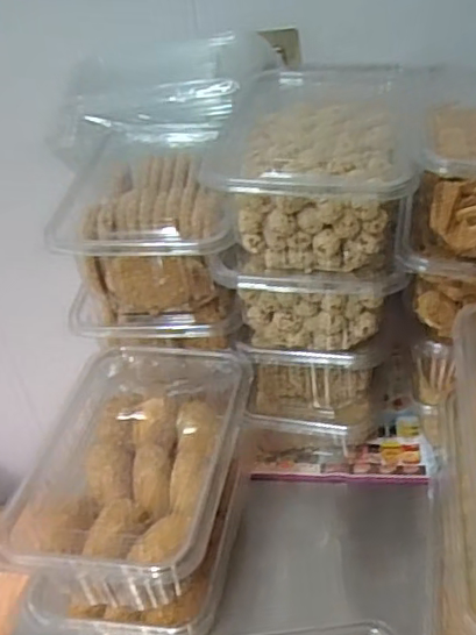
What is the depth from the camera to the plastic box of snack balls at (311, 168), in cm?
57.8
